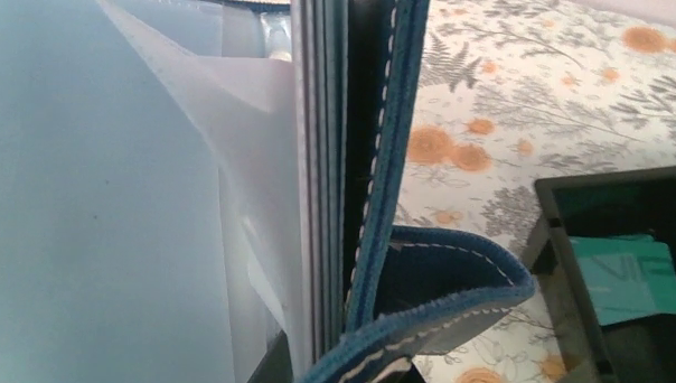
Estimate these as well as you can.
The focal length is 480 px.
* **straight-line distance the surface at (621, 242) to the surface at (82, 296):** 37.0cm
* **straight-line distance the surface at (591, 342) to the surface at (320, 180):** 25.7cm
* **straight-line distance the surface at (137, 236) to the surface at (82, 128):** 2.5cm
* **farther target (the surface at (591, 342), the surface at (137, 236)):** the surface at (591, 342)
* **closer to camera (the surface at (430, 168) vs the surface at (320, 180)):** the surface at (320, 180)
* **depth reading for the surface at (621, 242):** 35.8cm
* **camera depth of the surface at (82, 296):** 10.0cm
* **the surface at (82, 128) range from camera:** 9.7cm
